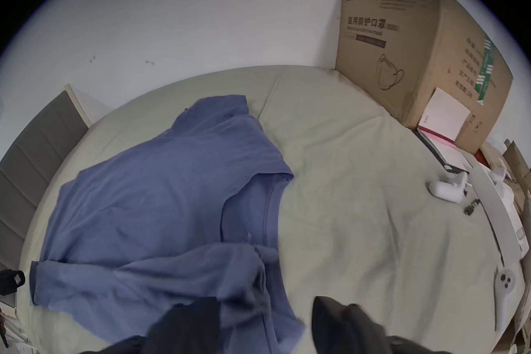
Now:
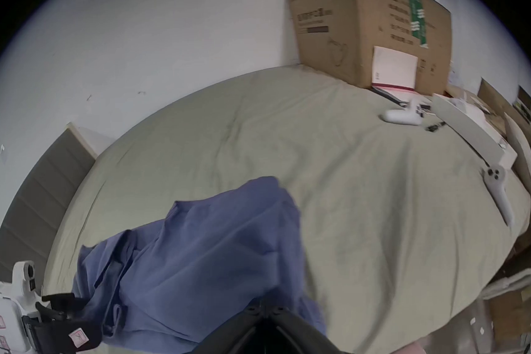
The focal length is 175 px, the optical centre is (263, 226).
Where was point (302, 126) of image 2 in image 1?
[344, 181]
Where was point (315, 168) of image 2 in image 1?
[353, 270]
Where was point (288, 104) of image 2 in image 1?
[326, 132]
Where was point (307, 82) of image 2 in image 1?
[347, 101]
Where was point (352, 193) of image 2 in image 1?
[383, 316]
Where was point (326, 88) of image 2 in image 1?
[370, 119]
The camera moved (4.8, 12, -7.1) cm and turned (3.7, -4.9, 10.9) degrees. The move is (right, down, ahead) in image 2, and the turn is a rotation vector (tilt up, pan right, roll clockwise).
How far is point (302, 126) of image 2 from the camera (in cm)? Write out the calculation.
In image 1: (344, 181)
Lens distortion: too large to triangulate
Estimated depth ≈ 29.5 cm
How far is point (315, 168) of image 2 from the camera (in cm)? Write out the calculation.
In image 1: (353, 270)
Lens distortion: too large to triangulate
Estimated depth ≈ 23.2 cm
